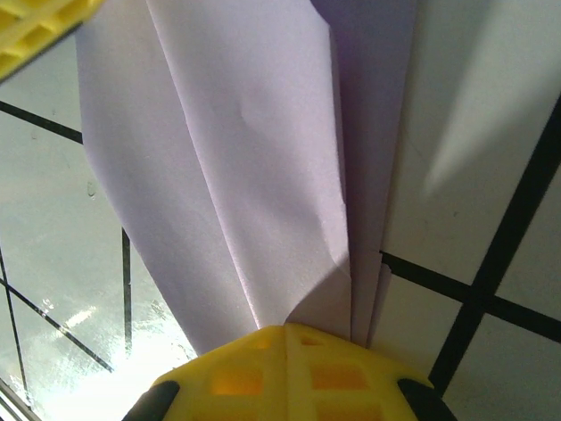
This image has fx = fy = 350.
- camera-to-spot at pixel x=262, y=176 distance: 8.0 centimeters
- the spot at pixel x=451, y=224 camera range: 6.4 centimeters
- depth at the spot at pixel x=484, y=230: 6.2 centimeters
